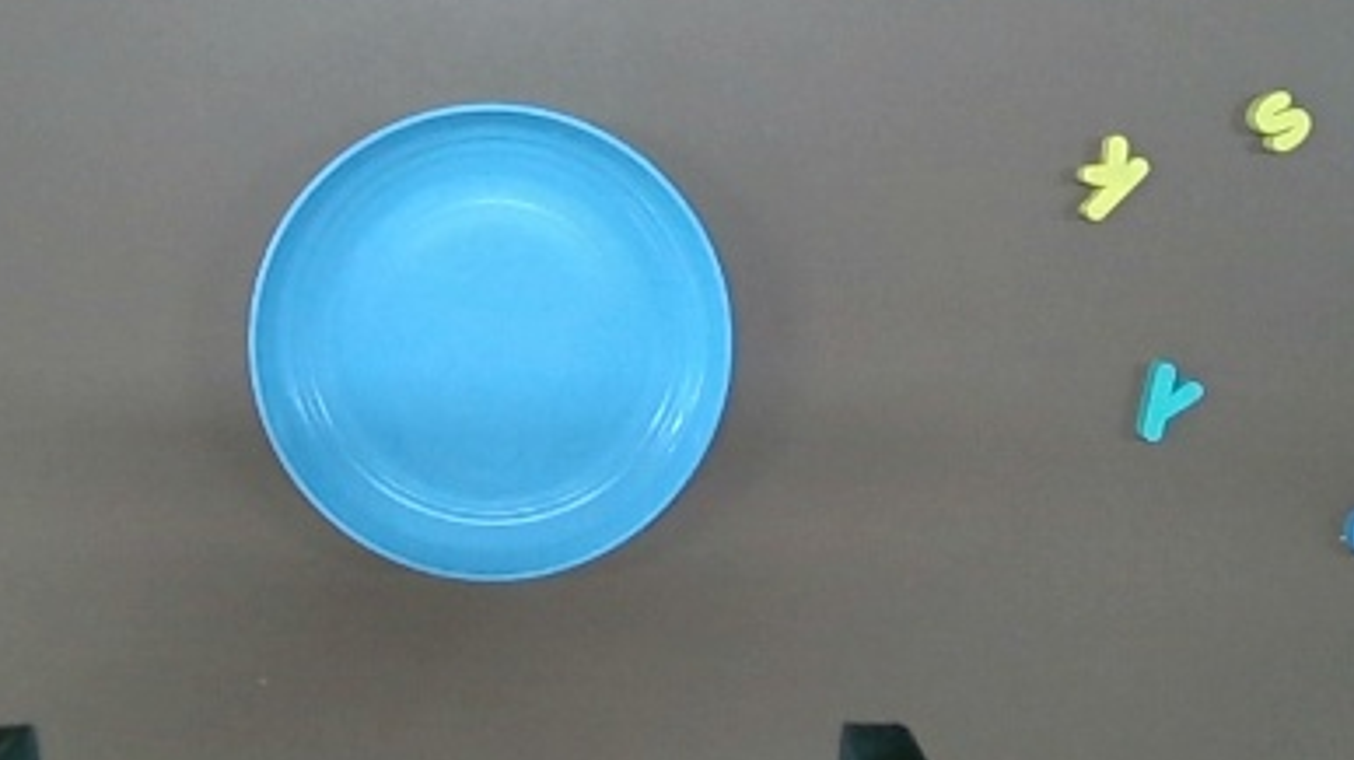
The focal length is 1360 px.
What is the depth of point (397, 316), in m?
0.570
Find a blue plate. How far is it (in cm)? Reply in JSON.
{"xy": [491, 295], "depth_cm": 57.1}
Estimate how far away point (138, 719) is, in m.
0.591
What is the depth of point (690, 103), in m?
0.572
